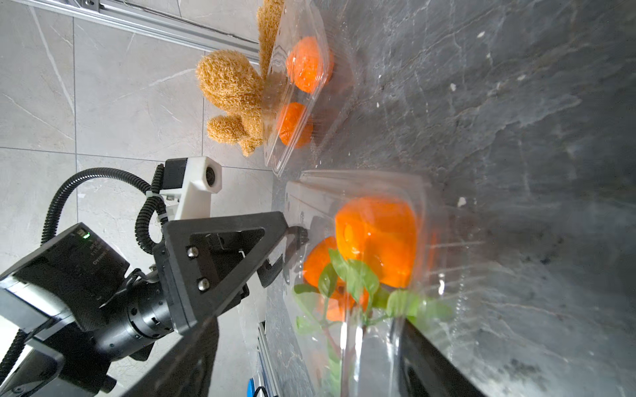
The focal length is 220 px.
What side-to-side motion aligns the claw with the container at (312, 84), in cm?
0.4 centimetres to the right
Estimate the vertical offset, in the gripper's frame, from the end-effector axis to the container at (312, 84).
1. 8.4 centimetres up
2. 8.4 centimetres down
1
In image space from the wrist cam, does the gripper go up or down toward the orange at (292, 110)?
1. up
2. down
1
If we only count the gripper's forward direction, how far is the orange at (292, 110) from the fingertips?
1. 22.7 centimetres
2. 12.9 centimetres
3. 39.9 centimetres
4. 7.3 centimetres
1
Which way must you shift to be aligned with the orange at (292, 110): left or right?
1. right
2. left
2
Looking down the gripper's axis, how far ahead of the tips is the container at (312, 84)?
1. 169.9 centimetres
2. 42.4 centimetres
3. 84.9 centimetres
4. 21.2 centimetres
4
